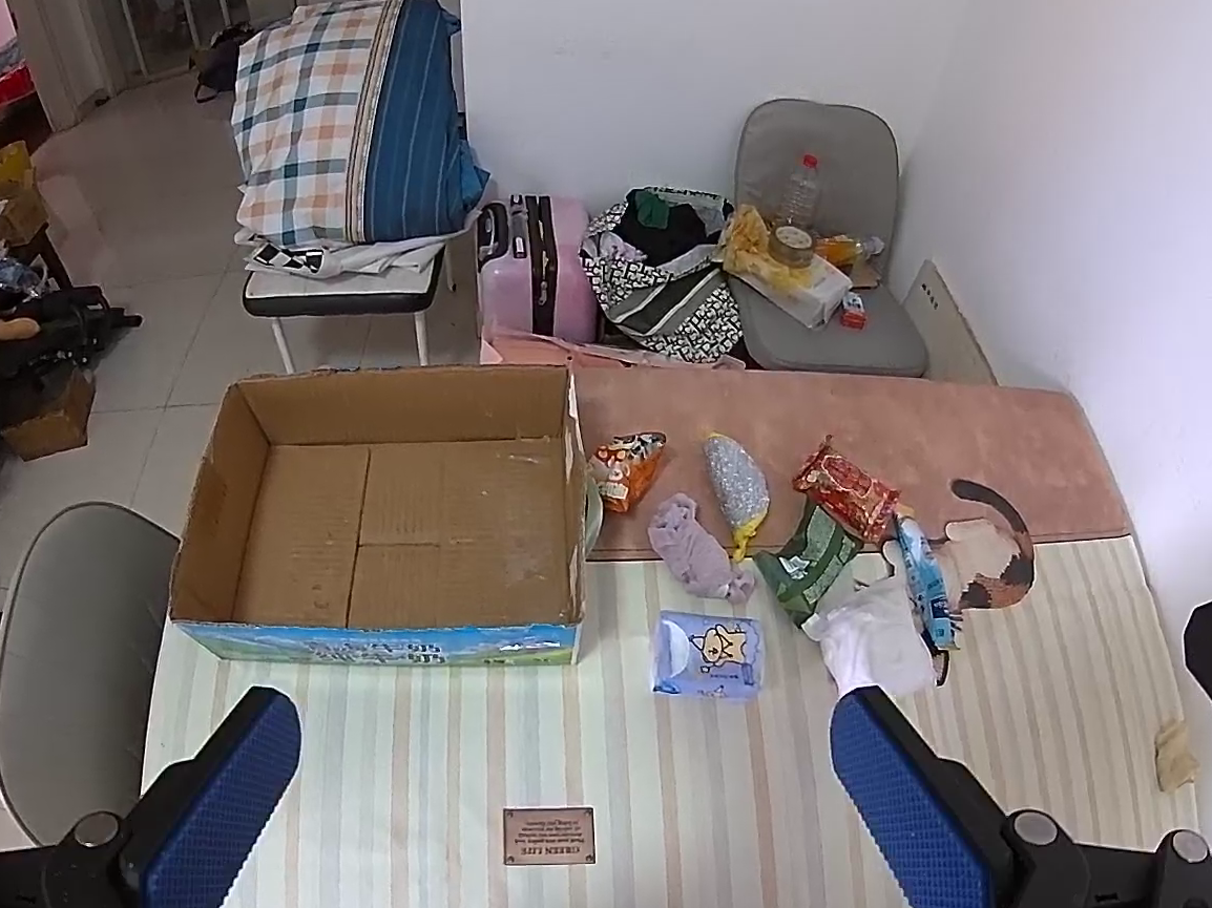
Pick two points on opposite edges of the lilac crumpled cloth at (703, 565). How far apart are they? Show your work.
Real size: about 11.6 cm
Endpoints: (658, 507), (734, 604)
Size in the image = sqrt((734 - 658)^2 + (604 - 507)^2) = 123 px
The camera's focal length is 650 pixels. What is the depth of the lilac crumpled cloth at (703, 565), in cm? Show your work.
Distance from the camera = focal length * real size / size in the image = 650 * 11.6 / 123 = 61.3 cm
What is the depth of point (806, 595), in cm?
56.2
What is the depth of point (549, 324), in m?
1.259
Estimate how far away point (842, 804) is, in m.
0.488
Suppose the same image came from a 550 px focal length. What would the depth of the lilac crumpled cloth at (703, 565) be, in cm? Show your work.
Distance from the camera = focal length * real size / size in the image = 550 * 11.6 / 123 = 51.9 cm
